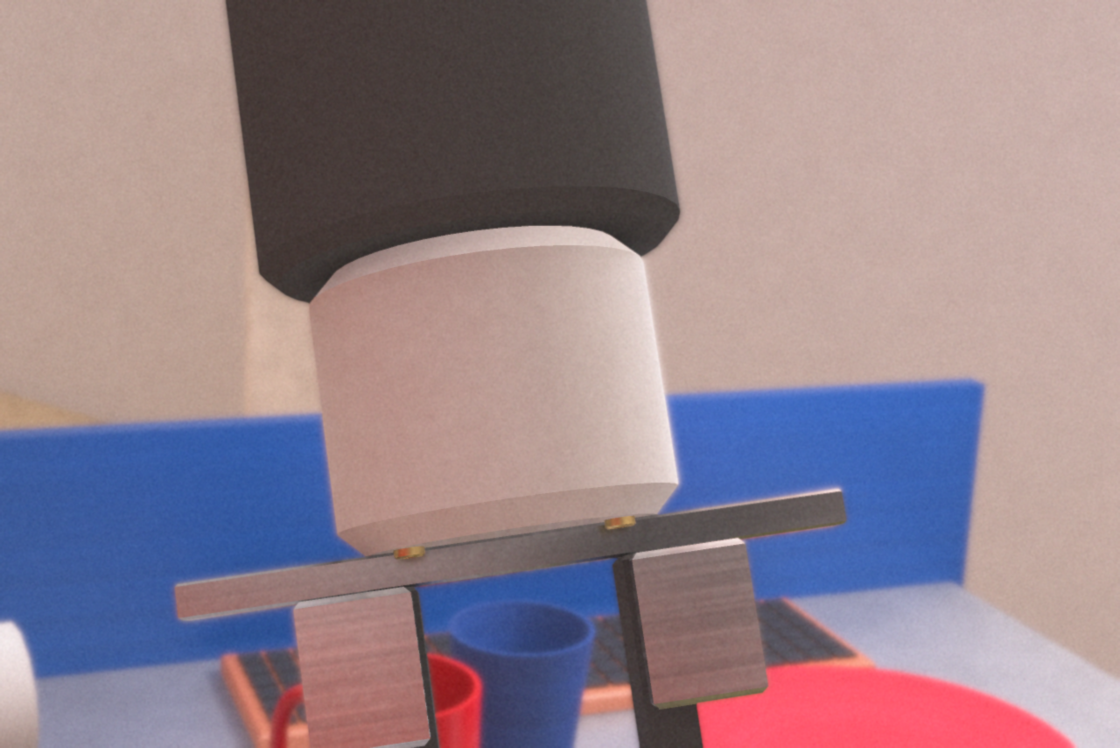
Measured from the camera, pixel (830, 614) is 1.3 m away.
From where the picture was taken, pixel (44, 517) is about 1.1 m away.
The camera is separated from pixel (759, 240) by 3.3 m.
